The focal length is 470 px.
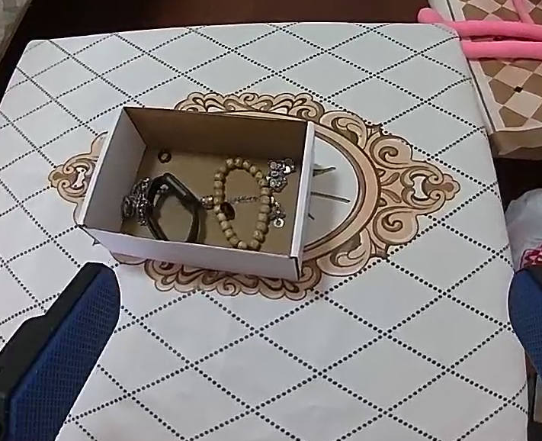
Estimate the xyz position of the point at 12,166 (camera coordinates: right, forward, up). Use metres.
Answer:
(-0.295, 0.477, 0.048)

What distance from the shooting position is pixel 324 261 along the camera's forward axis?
41.1 centimetres

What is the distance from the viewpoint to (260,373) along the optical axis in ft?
1.244

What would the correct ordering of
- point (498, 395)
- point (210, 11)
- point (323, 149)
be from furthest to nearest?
point (210, 11) > point (323, 149) > point (498, 395)

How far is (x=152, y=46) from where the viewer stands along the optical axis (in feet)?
1.720

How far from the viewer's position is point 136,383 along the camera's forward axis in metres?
0.383

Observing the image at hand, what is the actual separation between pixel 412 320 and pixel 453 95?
9.56 inches

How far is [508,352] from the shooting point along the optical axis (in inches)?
14.18

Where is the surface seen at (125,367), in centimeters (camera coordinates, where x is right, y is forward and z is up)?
(-12.8, 38.9, -13.3)

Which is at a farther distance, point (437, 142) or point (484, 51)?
point (484, 51)

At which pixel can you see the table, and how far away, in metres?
(241, 378), 0.379 metres

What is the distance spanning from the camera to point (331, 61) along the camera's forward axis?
0.491m

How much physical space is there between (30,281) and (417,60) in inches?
18.63

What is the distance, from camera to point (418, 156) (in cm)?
43.9

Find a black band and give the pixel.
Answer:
[172, 206]

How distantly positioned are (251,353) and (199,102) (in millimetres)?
263

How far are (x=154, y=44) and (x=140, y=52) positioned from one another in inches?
0.76

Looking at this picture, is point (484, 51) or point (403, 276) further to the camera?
point (484, 51)

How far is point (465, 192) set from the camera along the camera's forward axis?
41.9 centimetres
